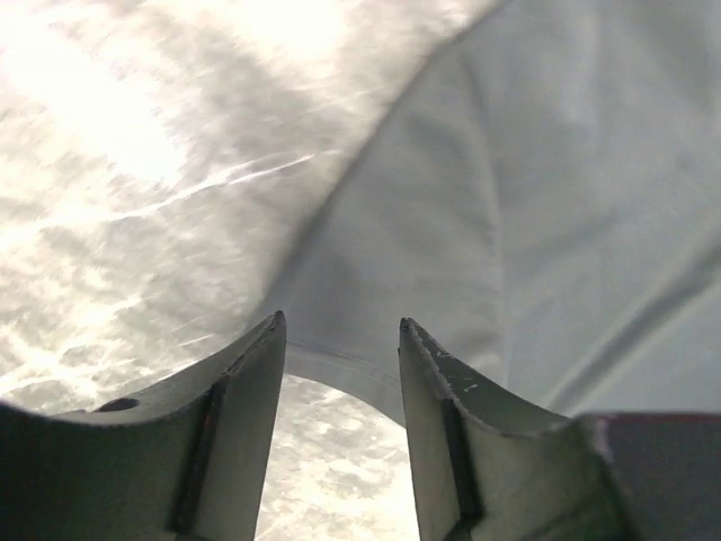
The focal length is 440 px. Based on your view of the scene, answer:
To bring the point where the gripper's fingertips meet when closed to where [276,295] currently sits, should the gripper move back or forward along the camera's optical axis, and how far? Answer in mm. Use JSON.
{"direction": "forward", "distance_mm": 62}

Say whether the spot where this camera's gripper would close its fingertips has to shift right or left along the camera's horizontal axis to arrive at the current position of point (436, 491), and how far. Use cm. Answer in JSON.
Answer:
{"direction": "right", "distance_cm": 2.0}

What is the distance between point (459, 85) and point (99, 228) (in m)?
0.16

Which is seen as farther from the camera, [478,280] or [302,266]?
[478,280]

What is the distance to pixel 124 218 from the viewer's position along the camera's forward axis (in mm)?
179

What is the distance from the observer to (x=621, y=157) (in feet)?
0.74

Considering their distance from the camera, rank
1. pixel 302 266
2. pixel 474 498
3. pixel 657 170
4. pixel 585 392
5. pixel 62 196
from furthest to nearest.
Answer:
1. pixel 585 392
2. pixel 657 170
3. pixel 302 266
4. pixel 62 196
5. pixel 474 498

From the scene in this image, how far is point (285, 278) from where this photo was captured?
0.21 metres

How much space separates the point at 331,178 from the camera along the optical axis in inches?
7.58

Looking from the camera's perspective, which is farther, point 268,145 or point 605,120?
point 605,120

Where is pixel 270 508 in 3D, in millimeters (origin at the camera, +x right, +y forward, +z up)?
(-55, 275, -148)

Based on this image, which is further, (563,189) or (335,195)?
(563,189)

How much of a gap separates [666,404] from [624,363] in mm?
73

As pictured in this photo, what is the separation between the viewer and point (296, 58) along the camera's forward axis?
16.9cm

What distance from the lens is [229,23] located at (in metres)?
0.16

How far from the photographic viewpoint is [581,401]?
0.997ft

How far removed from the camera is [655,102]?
8.47 inches

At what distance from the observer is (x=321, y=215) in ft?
0.65

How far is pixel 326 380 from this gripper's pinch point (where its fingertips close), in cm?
10.0

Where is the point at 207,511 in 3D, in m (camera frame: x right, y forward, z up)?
(-0.026, 0.076, -0.041)

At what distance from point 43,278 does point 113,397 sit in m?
0.07

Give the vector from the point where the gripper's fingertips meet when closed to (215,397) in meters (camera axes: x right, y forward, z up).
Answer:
(-0.021, -0.068, -0.005)

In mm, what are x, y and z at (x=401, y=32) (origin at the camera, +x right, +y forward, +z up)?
(17, 174, 96)

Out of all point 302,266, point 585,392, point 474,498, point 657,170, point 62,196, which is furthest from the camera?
point 585,392

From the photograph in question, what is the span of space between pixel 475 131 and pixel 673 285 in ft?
0.59

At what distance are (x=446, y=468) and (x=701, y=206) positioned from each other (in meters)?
0.27

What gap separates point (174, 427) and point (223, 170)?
5.42 inches
